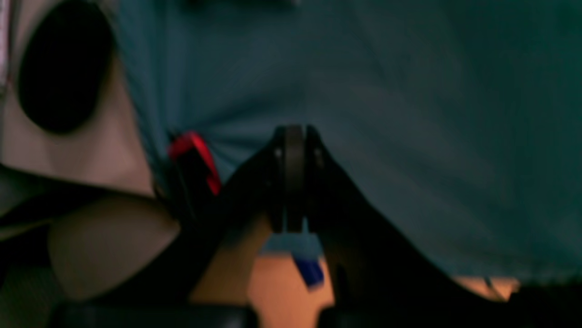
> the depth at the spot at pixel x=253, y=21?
15.5 centimeters
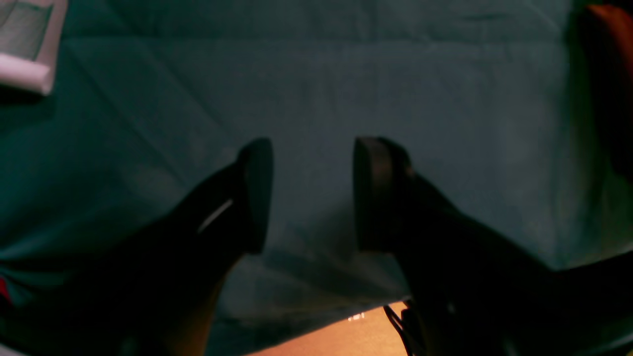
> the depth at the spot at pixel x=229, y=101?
15.9 centimeters
